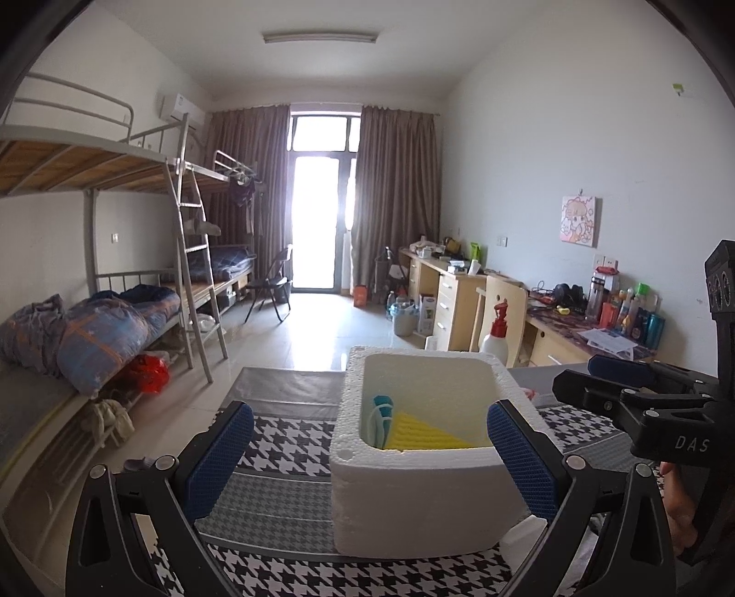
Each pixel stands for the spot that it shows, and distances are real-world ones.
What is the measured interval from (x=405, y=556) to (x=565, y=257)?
184.1cm

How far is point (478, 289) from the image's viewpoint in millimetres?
1550

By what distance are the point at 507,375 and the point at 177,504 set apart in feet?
0.985

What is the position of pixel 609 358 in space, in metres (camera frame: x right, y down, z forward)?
(0.188, 0.031, 0.160)

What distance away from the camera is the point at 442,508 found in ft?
0.569

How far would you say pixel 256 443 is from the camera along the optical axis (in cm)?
36.2

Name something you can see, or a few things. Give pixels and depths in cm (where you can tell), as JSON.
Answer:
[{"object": "white foam box", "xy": [413, 500], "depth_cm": 16.9}, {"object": "blue face mask", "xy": [381, 411], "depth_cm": 29.8}, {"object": "yellow foam net", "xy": [420, 434]}]

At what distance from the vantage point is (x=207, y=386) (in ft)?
5.396

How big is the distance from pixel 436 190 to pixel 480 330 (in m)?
2.794

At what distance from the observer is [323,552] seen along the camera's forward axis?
21.5 centimetres

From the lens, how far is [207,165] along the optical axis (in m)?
3.081

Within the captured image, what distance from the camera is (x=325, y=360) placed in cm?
221.0

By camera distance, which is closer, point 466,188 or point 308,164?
point 466,188

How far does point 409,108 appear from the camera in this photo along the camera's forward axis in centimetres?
316.0

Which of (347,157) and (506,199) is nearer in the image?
(506,199)

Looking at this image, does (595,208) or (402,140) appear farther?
(402,140)

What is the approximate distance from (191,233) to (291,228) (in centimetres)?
209.6

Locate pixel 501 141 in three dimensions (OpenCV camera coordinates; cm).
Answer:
(120.0, -162.3, 199.2)
